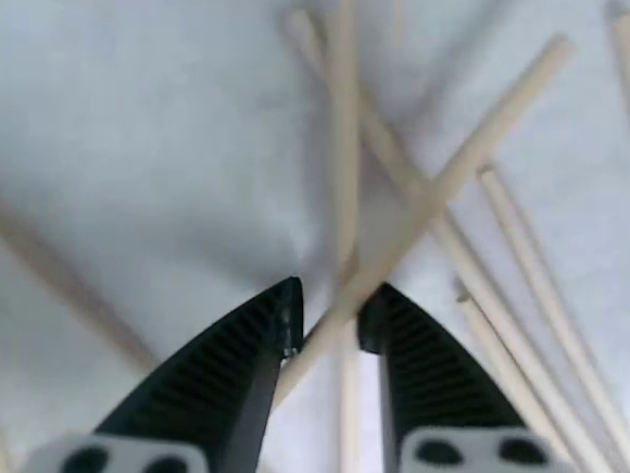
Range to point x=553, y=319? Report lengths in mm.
About 137 mm
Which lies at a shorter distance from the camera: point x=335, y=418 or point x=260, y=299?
Point x=260, y=299
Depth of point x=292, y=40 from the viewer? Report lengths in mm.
About 114 mm
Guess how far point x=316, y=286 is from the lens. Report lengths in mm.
About 135 mm
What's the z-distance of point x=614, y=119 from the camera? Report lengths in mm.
About 121 mm
